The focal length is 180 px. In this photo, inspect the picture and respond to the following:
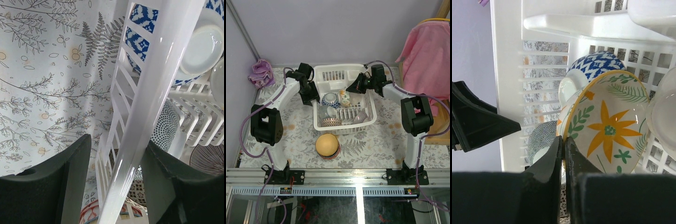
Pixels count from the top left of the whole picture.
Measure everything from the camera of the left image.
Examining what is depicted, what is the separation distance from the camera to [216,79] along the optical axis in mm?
206

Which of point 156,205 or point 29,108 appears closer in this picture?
point 156,205

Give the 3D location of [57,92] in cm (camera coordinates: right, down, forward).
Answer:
(-7.2, -2.5, 24.0)

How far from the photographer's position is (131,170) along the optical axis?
4.85 inches

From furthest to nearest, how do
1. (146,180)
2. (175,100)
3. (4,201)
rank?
(175,100) → (146,180) → (4,201)

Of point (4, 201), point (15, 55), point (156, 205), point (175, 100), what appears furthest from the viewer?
point (175, 100)

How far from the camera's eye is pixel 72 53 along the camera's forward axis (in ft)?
0.709

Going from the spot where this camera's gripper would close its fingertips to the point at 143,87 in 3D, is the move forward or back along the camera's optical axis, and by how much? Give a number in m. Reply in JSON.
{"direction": "back", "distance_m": 0.057}

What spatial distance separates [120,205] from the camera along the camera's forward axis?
14.5 centimetres

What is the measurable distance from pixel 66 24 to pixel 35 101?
0.106 meters

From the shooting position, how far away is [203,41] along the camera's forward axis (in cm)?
16.8

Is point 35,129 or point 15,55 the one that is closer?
point 15,55

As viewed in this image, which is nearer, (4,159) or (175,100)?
(175,100)

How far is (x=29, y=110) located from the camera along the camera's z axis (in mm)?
247

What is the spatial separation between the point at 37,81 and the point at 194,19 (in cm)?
19.6

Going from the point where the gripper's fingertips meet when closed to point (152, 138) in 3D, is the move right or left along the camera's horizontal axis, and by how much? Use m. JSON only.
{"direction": "right", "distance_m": 0.039}

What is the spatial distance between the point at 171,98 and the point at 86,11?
0.149m

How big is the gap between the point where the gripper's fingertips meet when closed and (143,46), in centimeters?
9.8

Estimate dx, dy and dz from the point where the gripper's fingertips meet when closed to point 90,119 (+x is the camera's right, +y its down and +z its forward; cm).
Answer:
(-3.4, -1.0, 12.7)

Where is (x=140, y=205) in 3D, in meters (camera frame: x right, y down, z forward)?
(0.035, 0.114, 0.217)

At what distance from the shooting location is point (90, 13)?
19.6cm

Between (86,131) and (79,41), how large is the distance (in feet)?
0.450

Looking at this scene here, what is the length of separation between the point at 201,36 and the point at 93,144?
0.222 metres

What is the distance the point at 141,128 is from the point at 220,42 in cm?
13.5

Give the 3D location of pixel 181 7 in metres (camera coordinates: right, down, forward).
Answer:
(0.028, -0.042, 0.072)

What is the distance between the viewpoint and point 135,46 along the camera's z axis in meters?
0.186

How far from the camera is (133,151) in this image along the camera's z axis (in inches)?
4.46
